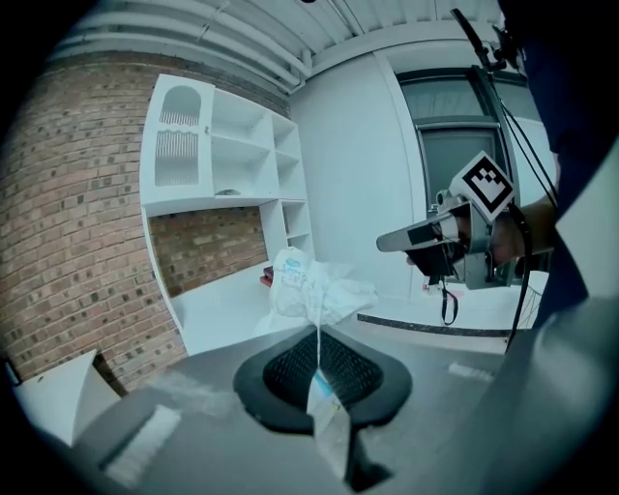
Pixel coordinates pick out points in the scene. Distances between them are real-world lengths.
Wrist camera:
Between pixel (382, 295) and pixel (273, 196), the distance is 121 centimeters.
Between pixel (385, 161) and pixel (407, 271), the distance is 88 centimeters.
Between pixel (300, 214) and pixel (181, 298), the distance is 98 centimeters.
The depth of pixel (268, 273) is 83 centimeters.
The photo places pixel (273, 196) at a depth of 83 centimeters.
Between pixel (181, 298) and pixel (407, 271), the one lying at greater depth is pixel (407, 271).
The distance from the camera to pixel (385, 161) is 95 centimeters.
